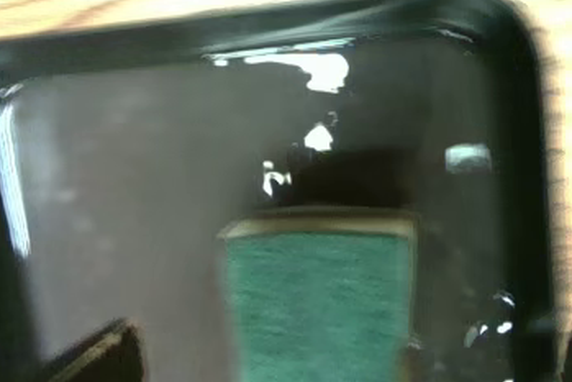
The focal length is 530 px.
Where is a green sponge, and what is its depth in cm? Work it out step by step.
Position in the image: (320, 264)
Opposite edges: (236, 331), (408, 331)
Size in pixels = 408 − 236 = 172 px
True size ≈ 5.1 cm
Distance = focal length × true size ÷ size in pixels = 530 × 5.1 ÷ 172 = 15.7 cm
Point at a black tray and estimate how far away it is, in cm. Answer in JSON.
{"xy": [84, 146], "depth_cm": 18.6}
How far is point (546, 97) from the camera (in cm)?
13.4
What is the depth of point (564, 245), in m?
0.180
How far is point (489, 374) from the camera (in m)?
0.185
